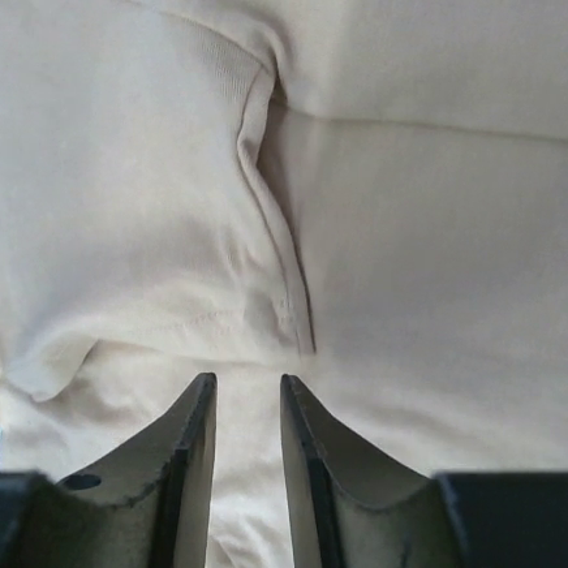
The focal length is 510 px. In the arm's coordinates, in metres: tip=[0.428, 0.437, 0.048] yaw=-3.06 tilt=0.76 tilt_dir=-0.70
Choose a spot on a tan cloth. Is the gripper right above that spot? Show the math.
Tan cloth: pixel (110, 172)
Going straight down, the gripper lands at: (298, 348)
Gap right in the picture ≈ -0.080 m
Gap up in the picture ≈ 0.056 m
Picture right, in the arm's axes = (cos(yaw), sin(yaw)) = (cos(-3.06), sin(-3.06)) = (-0.997, -0.082)
Picture up, in the arm's axes = (-sin(yaw), cos(yaw)) = (0.082, -0.997)
Move = gap right · picture right + gap up · picture up = -0.080 · (-0.997, -0.082) + 0.056 · (0.082, -0.997) = (0.084, -0.049) m
New position = tip + move = (0.428, 0.437) + (0.084, -0.049) = (0.512, 0.388) m
Length of the move = √(0.084² + (-0.049)²) = 0.097 m
Lined up (within 0.02 m)? 0.097 ≥ 0.02, so no
